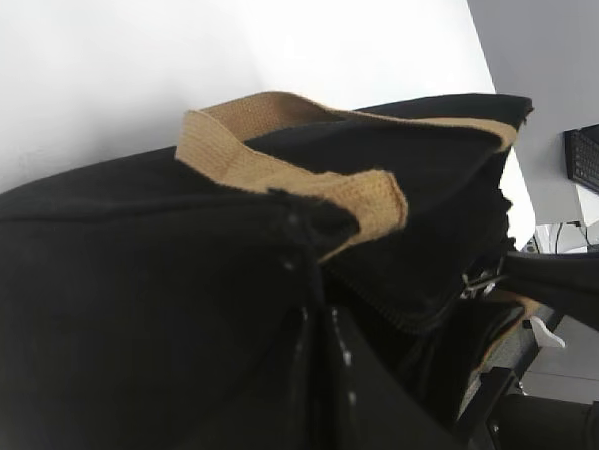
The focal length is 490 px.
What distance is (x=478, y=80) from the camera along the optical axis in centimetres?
56.6

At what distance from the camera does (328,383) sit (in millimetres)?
98

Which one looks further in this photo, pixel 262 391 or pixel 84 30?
pixel 84 30

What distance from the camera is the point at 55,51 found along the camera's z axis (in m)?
0.236

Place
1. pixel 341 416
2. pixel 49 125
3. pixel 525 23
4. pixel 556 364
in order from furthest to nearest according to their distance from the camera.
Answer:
pixel 556 364 > pixel 525 23 > pixel 49 125 > pixel 341 416

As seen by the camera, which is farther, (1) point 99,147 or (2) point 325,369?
(1) point 99,147

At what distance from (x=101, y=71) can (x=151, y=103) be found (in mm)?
29

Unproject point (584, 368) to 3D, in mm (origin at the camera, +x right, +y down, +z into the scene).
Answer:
(959, 481, 1660)

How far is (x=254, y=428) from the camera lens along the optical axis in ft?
0.231

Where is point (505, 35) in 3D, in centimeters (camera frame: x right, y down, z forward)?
(36.4, -33.5, 86.0)

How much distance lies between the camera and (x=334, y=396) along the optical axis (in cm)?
8.9

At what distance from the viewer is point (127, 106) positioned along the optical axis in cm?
26.0

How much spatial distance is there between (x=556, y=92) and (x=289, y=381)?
951 mm

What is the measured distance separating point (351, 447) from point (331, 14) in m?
0.379

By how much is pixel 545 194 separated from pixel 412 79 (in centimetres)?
79.2

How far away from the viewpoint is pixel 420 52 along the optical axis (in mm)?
477

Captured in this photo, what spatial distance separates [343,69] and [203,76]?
0.139 meters

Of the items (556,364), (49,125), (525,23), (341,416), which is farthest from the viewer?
(556,364)

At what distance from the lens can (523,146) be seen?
1.036 metres

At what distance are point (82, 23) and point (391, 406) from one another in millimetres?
243

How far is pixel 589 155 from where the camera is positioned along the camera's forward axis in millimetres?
1058

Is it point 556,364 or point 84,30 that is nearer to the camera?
point 84,30

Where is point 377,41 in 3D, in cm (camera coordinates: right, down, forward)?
(6.8, -16.1, 42.9)
